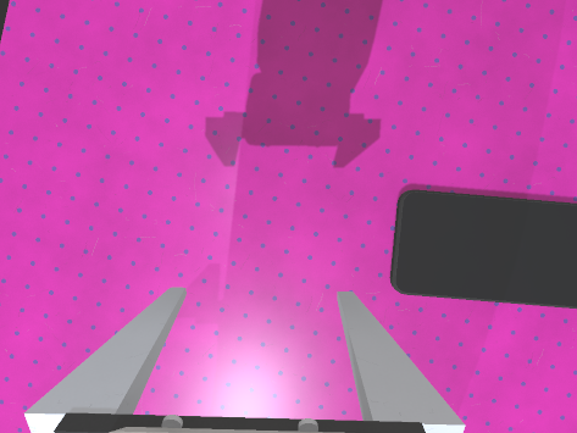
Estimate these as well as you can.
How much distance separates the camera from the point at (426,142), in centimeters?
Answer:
25 centimeters
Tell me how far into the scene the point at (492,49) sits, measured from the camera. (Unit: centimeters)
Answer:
25 centimeters
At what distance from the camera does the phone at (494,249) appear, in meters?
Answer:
0.24 meters
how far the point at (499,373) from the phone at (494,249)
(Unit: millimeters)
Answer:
98 millimeters
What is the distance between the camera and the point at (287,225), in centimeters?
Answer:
25 centimeters
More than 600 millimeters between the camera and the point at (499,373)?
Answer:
no
